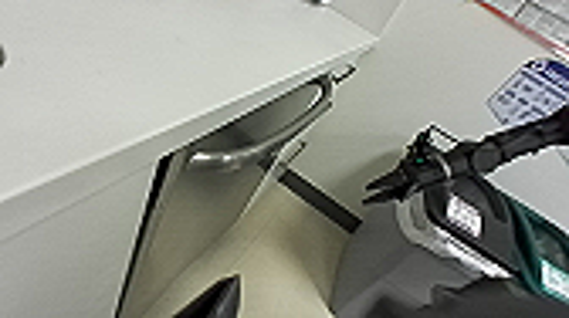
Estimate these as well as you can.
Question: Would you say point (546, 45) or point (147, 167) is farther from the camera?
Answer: Point (546, 45) is the more distant one.

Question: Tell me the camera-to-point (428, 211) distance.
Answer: Somewhere near 86.3 centimetres.

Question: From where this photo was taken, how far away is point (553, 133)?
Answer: 63.6 centimetres.

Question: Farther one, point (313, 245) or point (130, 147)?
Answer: Point (313, 245) is deeper.

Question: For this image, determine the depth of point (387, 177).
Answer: Its depth is about 63.4 centimetres.

